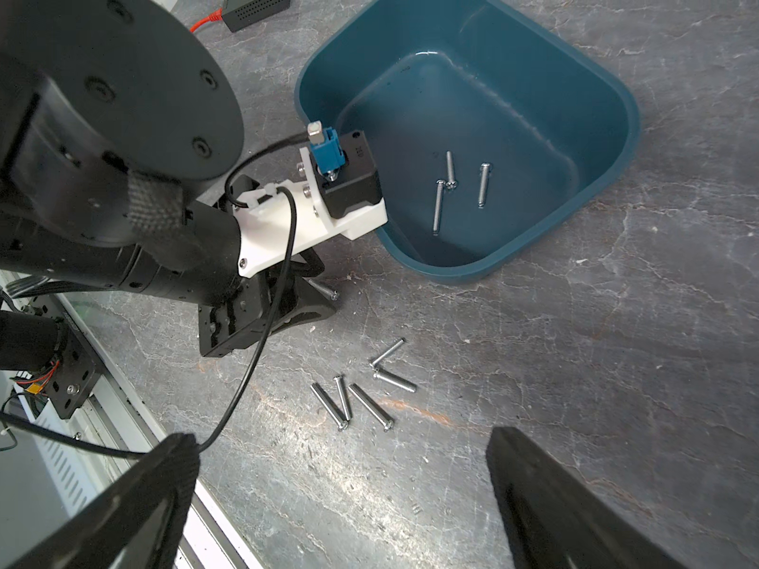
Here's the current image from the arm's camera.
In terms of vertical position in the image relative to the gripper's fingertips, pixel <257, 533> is further down.
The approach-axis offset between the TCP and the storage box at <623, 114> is 14.3 cm.
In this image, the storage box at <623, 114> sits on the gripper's right.
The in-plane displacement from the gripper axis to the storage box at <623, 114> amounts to 16.2 cm to the right and 8.3 cm up.
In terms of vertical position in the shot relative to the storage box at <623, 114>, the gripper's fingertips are further down.
